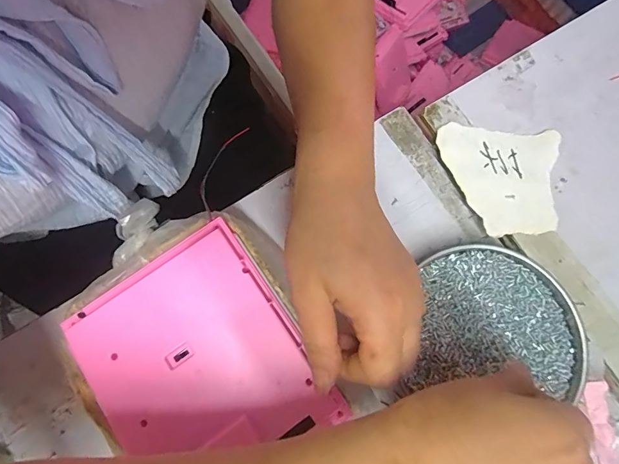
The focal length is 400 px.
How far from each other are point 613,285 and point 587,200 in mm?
66

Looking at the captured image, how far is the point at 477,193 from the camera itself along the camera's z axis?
0.319m

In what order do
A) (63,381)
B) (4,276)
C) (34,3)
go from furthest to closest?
1. (4,276)
2. (63,381)
3. (34,3)

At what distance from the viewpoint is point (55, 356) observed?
1.034 feet

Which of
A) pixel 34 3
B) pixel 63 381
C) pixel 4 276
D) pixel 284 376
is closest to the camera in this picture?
pixel 34 3

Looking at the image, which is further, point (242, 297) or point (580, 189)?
point (580, 189)

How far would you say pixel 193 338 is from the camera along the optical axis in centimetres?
26.1

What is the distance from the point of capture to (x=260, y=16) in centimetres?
85.6

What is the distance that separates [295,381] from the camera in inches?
10.11

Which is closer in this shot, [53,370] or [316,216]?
[316,216]

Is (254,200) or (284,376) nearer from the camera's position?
(284,376)

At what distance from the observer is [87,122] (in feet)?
0.808

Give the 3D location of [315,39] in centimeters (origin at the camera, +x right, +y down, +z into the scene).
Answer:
(0.4, -13.5, 27.4)

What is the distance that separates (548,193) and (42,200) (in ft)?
1.218

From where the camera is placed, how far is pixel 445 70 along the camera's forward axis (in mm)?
959

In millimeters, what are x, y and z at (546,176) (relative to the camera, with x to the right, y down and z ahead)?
(189, -46, 328)

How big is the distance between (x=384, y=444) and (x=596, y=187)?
0.275 metres

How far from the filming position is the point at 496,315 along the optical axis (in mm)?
314

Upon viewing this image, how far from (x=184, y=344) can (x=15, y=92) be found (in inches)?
6.87

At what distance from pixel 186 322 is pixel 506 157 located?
0.275 metres

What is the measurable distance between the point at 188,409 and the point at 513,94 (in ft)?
1.136

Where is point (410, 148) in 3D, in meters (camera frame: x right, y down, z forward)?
(0.086, -0.073, 0.346)

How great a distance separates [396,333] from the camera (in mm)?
218
